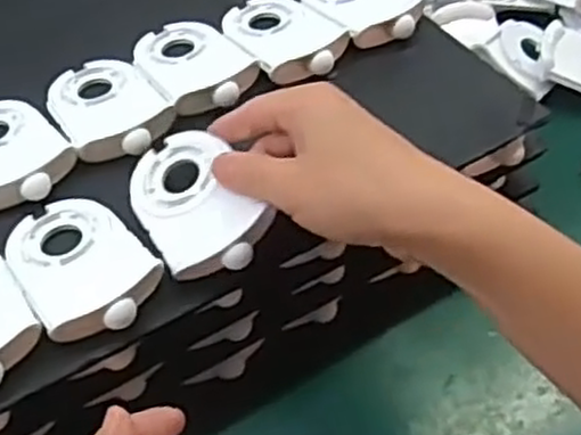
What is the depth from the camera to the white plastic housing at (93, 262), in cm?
40.1
